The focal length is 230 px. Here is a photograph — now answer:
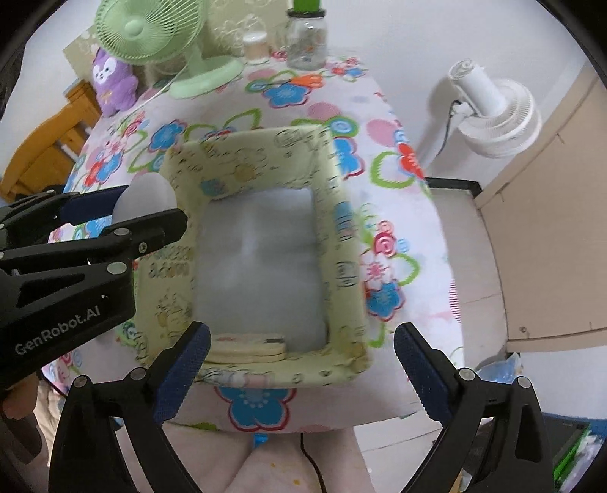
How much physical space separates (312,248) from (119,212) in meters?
0.179

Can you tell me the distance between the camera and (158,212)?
0.334ft

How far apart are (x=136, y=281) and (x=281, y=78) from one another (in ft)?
1.424

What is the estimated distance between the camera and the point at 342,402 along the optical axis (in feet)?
0.664

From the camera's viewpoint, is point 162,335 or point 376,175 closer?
point 162,335

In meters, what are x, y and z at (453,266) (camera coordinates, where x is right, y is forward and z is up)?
(0.750, 0.977, -0.033)

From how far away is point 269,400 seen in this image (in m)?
0.204

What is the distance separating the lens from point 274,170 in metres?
0.220

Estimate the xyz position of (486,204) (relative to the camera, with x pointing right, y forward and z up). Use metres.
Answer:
(1.035, 0.980, 0.308)

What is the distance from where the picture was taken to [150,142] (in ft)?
1.035

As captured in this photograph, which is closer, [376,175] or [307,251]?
[307,251]

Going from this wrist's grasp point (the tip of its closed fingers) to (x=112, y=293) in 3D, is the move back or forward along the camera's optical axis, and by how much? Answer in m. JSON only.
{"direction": "back", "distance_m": 0.075}

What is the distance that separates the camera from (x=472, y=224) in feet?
3.399

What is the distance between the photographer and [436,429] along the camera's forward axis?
0.742m

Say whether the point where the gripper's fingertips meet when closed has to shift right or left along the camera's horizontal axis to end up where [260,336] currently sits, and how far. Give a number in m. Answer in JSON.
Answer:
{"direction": "left", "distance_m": 0.037}

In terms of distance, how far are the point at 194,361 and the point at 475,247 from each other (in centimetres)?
134.0

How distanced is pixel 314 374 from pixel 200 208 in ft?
0.684

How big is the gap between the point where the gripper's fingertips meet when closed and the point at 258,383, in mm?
46

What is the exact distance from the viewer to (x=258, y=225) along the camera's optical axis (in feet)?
0.814

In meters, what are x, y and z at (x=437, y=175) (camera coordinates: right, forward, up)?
(0.701, 1.003, 0.433)

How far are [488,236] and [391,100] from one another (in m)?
0.969

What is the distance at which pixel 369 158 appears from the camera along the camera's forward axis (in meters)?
0.286

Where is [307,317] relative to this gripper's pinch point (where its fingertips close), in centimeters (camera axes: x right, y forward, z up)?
(0.4, 9.0, -1.9)

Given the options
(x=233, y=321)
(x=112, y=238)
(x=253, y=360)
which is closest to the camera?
(x=112, y=238)

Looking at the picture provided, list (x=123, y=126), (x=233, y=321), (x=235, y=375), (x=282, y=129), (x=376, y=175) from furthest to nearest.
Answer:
1. (x=123, y=126)
2. (x=376, y=175)
3. (x=233, y=321)
4. (x=282, y=129)
5. (x=235, y=375)

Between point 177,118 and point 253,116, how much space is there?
0.519 feet

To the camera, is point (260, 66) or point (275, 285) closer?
point (275, 285)
